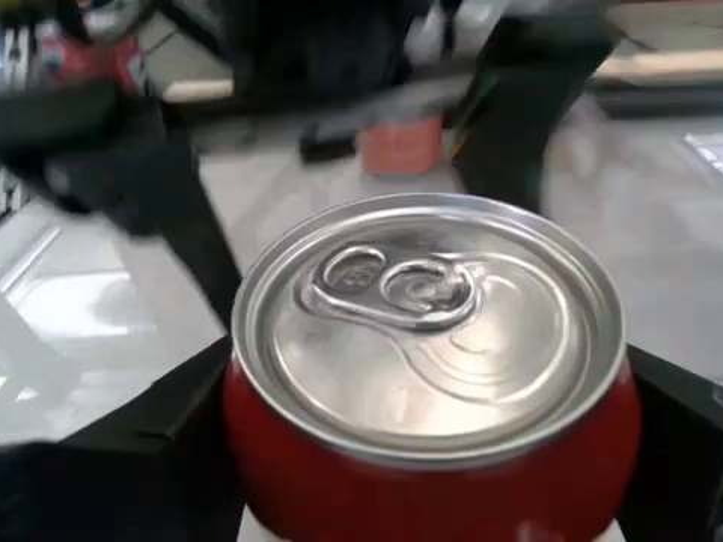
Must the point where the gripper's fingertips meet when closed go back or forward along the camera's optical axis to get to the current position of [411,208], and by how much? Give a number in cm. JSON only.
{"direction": "back", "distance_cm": 2.0}

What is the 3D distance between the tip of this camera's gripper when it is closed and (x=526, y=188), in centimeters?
7.0

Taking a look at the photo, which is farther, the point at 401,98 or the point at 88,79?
the point at 401,98

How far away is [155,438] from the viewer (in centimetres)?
6.2

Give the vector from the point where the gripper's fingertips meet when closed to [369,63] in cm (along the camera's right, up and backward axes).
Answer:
(-1.2, 7.7, -3.1)

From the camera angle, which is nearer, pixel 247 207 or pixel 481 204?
pixel 481 204

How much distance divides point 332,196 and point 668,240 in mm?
228

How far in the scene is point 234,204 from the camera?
14.83 inches

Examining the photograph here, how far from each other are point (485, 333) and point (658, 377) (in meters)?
0.035

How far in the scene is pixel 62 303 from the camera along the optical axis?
30.1 centimetres

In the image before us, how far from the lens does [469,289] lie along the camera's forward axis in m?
0.073

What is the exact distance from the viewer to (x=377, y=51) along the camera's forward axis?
13.9cm

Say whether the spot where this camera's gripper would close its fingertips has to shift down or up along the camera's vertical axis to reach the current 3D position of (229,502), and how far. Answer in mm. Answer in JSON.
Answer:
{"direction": "down", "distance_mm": 20}

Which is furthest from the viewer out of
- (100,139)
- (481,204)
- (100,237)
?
(100,237)

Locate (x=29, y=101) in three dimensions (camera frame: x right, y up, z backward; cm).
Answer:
(-7.9, 4.0, -11.8)

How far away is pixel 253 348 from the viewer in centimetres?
6.9

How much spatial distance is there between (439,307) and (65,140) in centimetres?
10.1

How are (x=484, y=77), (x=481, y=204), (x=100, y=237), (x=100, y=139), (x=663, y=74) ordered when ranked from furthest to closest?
(x=663, y=74) → (x=100, y=237) → (x=484, y=77) → (x=100, y=139) → (x=481, y=204)

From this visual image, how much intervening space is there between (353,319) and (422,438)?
0.80 inches

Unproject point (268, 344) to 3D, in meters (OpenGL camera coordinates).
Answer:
(-0.013, -0.010, -0.070)

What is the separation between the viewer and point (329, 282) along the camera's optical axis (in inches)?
3.01

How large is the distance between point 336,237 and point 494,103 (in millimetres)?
90

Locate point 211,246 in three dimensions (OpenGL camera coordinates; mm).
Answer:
(-39, 7, -130)

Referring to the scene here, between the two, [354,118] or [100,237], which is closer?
[354,118]

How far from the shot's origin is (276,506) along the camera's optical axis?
0.066 metres

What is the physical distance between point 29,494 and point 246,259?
0.923ft

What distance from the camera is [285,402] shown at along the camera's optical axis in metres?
0.062
